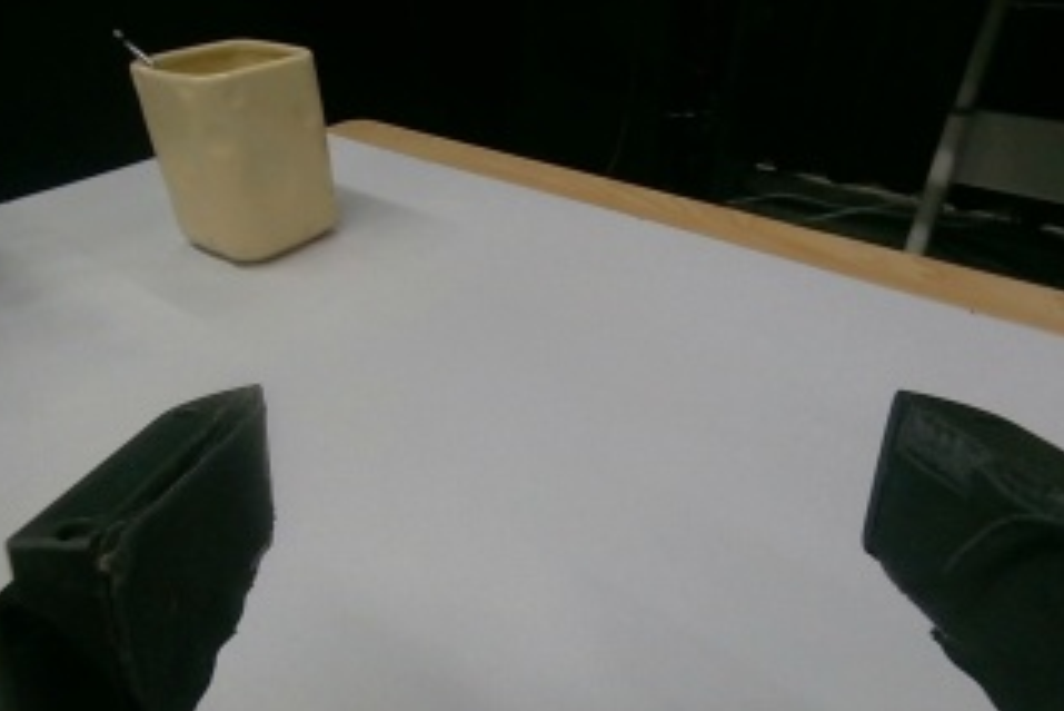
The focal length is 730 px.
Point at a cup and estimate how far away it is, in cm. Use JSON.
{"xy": [238, 148], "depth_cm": 39.6}
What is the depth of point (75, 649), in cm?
6.4
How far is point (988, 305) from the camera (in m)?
0.416
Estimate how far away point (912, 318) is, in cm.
37.0
